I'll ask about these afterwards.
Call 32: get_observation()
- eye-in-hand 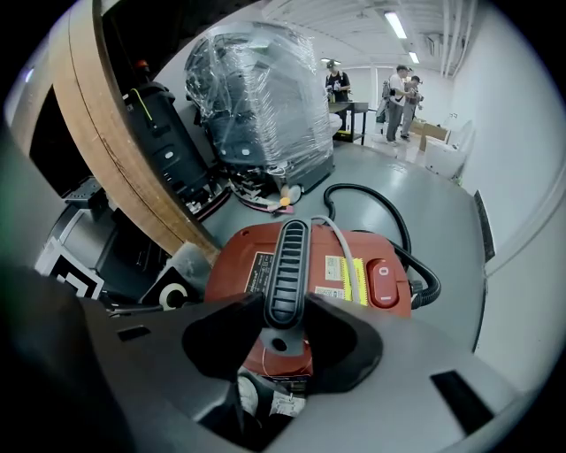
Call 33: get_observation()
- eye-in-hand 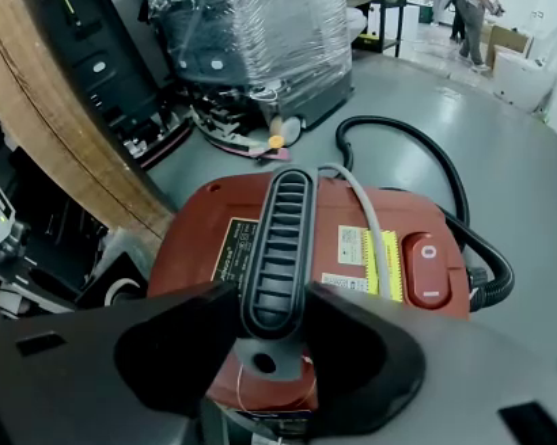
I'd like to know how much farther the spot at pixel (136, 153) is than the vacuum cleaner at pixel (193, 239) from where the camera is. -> 68.0 cm
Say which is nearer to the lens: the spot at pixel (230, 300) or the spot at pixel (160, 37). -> The spot at pixel (230, 300)
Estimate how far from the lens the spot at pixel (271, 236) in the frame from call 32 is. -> 17.9 cm
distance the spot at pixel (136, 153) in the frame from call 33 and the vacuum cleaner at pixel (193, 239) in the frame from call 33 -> 98.2 cm
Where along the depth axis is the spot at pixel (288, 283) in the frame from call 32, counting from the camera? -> 10.5 cm
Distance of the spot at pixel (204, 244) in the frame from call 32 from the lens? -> 50.0 cm
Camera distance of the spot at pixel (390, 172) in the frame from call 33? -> 68.9 cm
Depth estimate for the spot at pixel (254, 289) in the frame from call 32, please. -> 14.3 cm
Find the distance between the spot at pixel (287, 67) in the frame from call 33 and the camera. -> 57.0 cm
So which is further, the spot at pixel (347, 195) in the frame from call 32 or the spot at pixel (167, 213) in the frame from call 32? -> The spot at pixel (347, 195) in the frame from call 32
